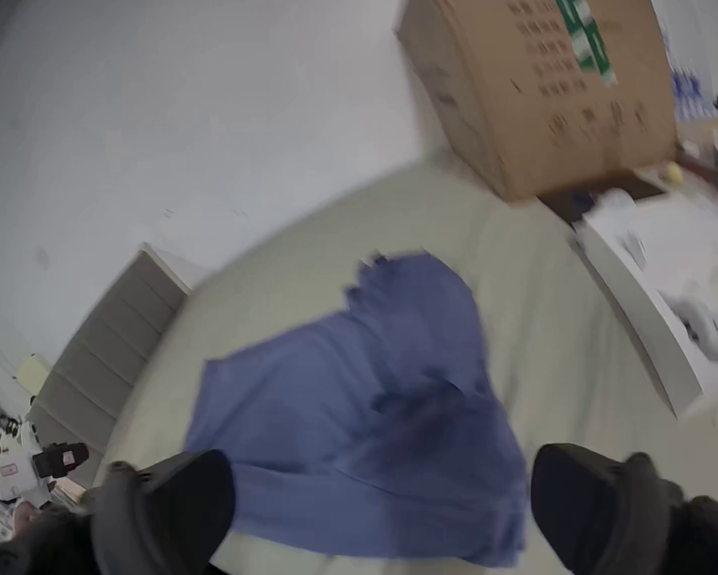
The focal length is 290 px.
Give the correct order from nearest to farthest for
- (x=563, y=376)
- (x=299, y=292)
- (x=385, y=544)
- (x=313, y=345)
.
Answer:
(x=385, y=544) → (x=563, y=376) → (x=313, y=345) → (x=299, y=292)

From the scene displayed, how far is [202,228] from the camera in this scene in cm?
125.5

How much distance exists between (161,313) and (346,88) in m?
1.328

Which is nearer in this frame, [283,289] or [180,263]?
[283,289]

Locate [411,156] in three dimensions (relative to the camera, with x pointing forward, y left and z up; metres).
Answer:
(1.062, -0.200, 0.524)

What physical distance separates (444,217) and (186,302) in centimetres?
136.0

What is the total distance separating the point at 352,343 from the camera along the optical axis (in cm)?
46.4

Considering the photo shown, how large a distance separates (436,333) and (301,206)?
0.985 meters

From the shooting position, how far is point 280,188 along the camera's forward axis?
1.154 metres

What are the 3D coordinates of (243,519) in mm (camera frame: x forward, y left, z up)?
(292, 171, -319)

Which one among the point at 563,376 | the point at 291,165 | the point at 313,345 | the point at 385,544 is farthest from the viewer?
the point at 291,165

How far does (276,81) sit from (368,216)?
2.171ft

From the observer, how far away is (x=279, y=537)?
26.1cm

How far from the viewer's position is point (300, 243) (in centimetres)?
98.1

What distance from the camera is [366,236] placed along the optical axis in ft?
2.473

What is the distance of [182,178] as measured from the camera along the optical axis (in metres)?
1.100

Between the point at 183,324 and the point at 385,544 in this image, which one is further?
the point at 183,324

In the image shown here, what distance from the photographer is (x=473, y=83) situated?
15.89 inches

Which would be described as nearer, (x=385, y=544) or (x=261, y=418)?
(x=385, y=544)

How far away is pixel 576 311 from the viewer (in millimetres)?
300

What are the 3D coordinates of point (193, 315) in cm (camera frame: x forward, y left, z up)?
(110.6, 71.3, -10.6)

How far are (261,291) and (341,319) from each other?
1.408 feet

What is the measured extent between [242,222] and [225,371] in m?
0.833
